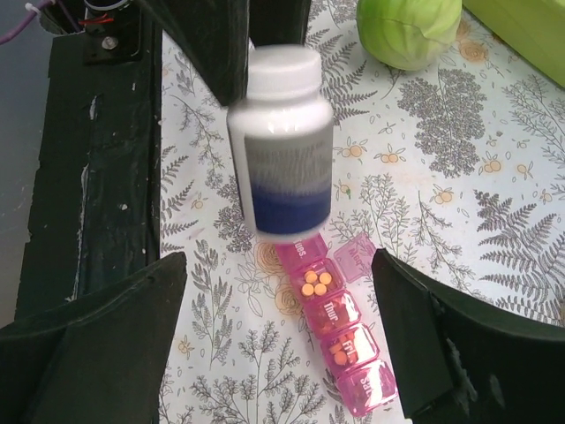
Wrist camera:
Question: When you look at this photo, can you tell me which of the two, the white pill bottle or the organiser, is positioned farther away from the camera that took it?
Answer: The organiser is further.

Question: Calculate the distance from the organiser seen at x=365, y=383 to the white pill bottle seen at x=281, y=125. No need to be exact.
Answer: 8 inches or so.

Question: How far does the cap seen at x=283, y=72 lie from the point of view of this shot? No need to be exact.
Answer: I'd estimate 5 inches.

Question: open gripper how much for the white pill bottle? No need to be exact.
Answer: About 2 inches.

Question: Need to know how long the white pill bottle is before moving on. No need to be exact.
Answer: It's 4 inches long.

